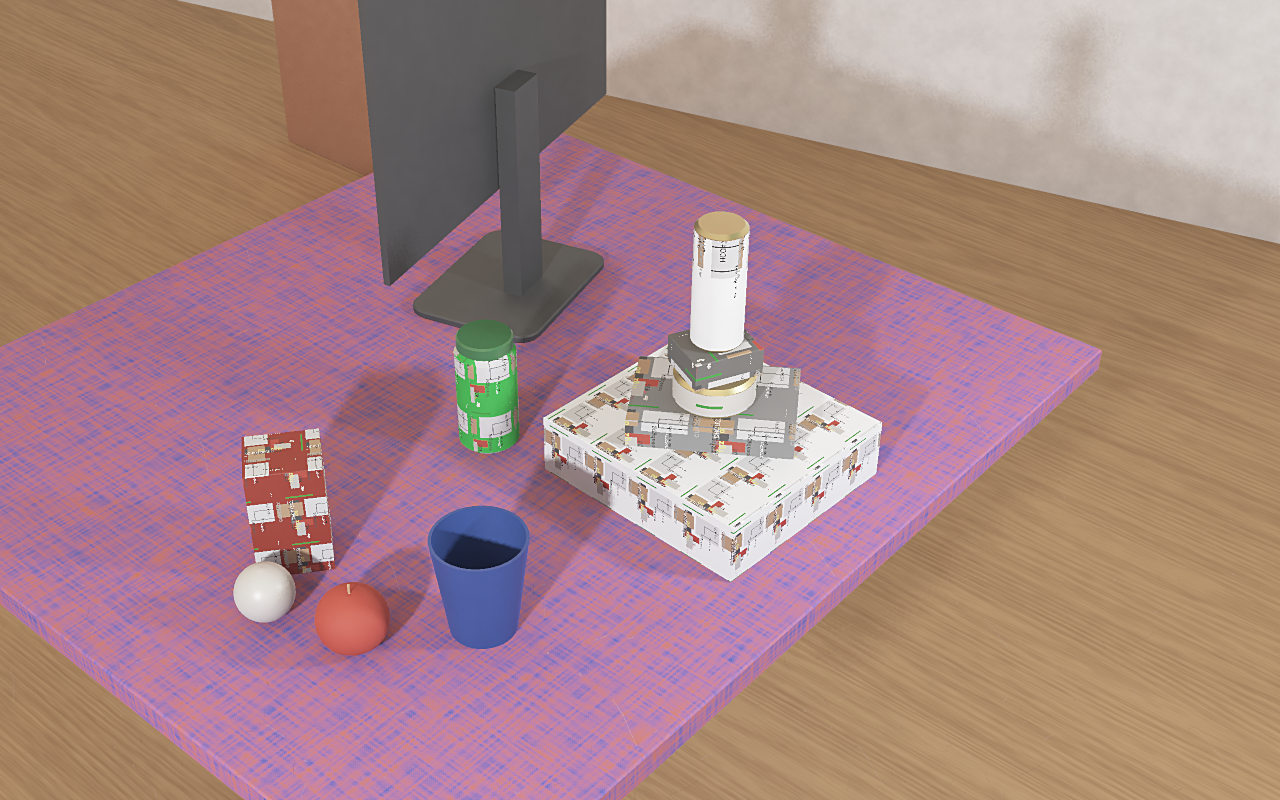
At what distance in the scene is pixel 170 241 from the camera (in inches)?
142.52

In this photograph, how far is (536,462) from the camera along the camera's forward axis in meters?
1.738

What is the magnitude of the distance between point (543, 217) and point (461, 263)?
168 mm

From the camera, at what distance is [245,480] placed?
1.512 metres

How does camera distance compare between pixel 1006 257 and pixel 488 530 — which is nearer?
pixel 488 530

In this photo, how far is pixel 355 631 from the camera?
1462 millimetres

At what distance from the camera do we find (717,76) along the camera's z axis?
13.408ft

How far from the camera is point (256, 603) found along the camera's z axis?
1.499 m

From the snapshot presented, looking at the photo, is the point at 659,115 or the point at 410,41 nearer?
the point at 410,41

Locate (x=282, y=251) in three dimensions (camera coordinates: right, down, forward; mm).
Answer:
(-457, -190, 2091)

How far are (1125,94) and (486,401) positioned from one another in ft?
7.901

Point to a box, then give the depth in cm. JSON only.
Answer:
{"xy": [707, 487], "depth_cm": 159.8}

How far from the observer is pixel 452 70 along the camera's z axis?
5.727 ft

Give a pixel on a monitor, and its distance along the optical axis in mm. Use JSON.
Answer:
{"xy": [476, 139], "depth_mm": 1836}

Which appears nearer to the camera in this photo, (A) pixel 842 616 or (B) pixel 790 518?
(B) pixel 790 518

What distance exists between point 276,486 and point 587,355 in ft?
1.608

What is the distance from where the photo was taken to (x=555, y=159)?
2.307m

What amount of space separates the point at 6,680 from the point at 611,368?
48.54 inches

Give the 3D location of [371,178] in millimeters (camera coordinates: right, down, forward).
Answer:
(-370, -306, 2255)
